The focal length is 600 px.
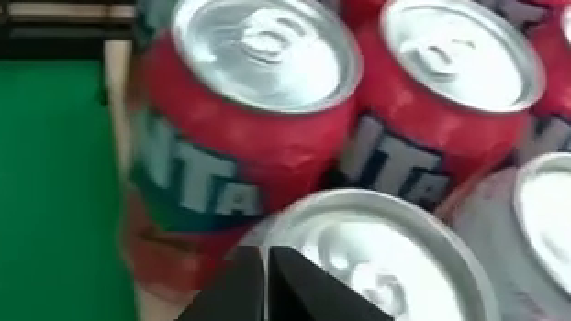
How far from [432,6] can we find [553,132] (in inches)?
2.49

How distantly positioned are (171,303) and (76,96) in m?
0.16

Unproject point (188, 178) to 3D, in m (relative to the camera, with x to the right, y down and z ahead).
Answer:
(-0.029, 0.005, 0.174)

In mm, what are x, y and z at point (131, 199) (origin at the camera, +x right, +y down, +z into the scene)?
(-55, 14, 207)

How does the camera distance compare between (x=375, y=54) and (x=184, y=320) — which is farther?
(x=375, y=54)

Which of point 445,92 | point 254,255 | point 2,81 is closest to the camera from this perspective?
point 254,255

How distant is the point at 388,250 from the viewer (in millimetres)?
140

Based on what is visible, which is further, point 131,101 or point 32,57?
point 32,57

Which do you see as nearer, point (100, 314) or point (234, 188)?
point (234, 188)

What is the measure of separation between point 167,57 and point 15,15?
23.5 centimetres

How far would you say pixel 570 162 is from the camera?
0.18 meters

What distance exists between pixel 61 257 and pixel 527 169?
213mm

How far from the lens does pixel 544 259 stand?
0.513ft

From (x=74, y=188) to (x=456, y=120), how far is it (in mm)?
207

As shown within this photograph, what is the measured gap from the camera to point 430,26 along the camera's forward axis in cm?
20.1

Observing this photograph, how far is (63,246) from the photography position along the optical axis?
287 millimetres

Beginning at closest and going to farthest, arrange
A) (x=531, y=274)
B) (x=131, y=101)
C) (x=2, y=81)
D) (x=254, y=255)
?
(x=254, y=255)
(x=531, y=274)
(x=131, y=101)
(x=2, y=81)

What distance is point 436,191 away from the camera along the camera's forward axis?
19.7cm

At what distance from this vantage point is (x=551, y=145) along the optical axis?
0.733 ft

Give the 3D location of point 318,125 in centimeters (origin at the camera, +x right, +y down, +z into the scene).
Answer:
(0.8, -0.9, 16.4)

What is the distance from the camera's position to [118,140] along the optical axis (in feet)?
0.94

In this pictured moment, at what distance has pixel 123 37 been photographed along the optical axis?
14.28 inches

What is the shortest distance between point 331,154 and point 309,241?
0.05m
